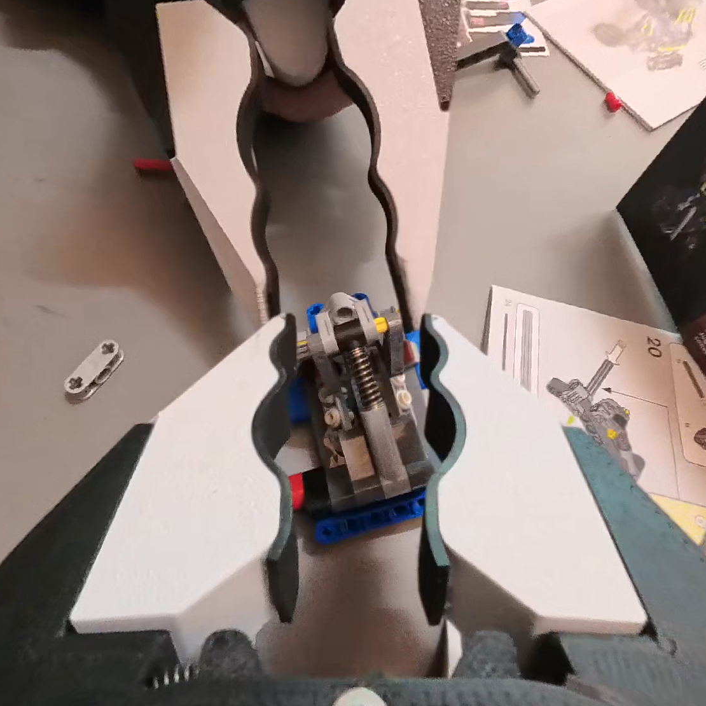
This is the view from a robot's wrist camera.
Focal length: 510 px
Please identify which of the point at (23, 338) and the point at (49, 89) is nearest the camera.
[a] the point at (23, 338) [b] the point at (49, 89)
[a] the point at (23, 338)
Please report the distance between the lens and the point at (306, 577).
[a] 33.9 centimetres [b] 16.9 centimetres
[b] 16.9 centimetres
What is the distance between the camera and the point at (589, 25)?
[a] 4.6 centimetres [b] 8.6 centimetres [c] 30.3 centimetres [d] 16.2 centimetres
[c] 30.3 centimetres
